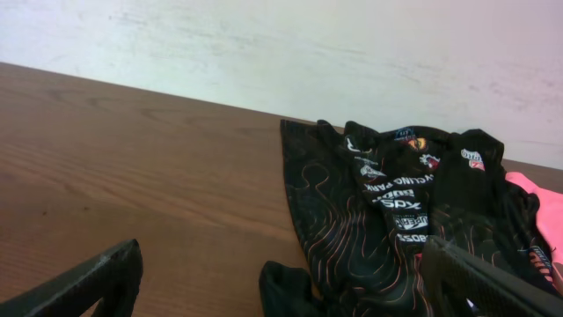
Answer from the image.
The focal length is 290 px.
[request] Which sits in front relative to the camera, the spot at pixel [449, 193] or the spot at pixel [508, 73]?
[reply] spot at pixel [449, 193]
[request] So which is further, the spot at pixel [519, 126] or the spot at pixel [139, 85]?
[reply] spot at pixel [139, 85]
[request] How do the spot at pixel [45, 35] and the spot at pixel [536, 274] compare, which is closer to the camera?
[reply] spot at pixel [536, 274]
[request] What distance is the spot at pixel [437, 222] from the camera at in m? No need to be exact. Number only.
[reply] 0.34
[request] Work out how far the spot at pixel [519, 126] is from the spot at pixel [139, 85]. (Unit: m) No need to be exact. Number only.
[reply] 0.79
